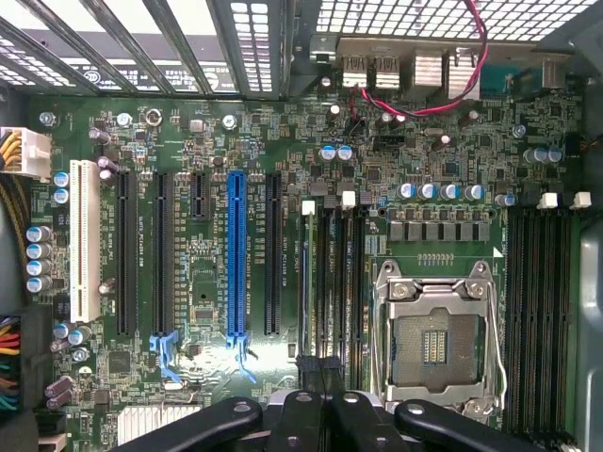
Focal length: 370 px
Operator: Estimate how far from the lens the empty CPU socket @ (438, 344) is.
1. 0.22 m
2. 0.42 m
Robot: 1.
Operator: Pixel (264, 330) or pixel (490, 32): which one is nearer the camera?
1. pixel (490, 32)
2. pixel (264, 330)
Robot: 1.
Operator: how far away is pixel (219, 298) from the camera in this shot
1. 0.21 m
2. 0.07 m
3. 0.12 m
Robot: 1.
